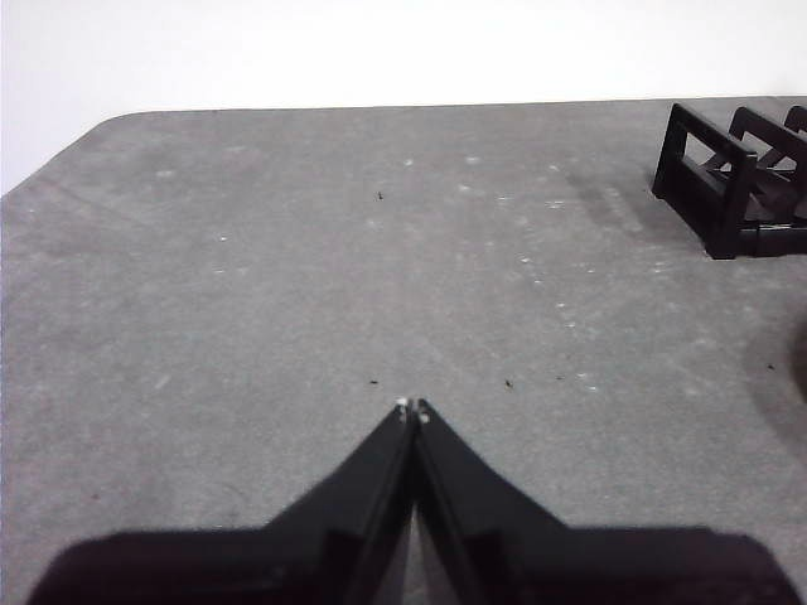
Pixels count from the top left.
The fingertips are 4.5 inches off the tabletop.
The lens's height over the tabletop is 8.4 inches.
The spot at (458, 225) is 0.0 inches above the tabletop.
